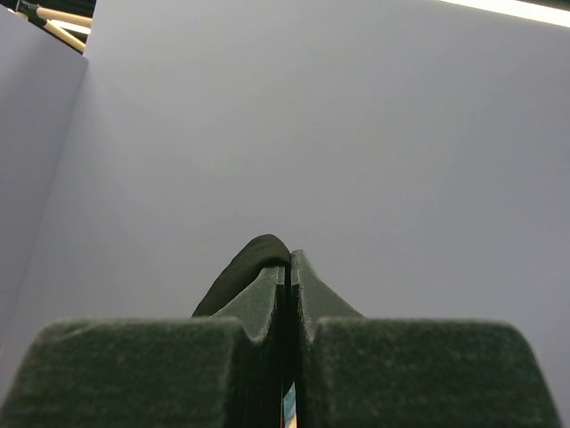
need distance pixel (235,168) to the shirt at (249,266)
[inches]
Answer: ~24.5 inches.
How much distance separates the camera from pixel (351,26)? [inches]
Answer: ~26.5 inches.
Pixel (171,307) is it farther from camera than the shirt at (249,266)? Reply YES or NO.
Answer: YES.
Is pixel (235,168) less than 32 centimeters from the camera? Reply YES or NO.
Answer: NO.
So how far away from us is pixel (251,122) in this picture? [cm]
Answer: ~71.6 centimeters.
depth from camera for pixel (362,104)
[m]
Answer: ~0.676 meters.
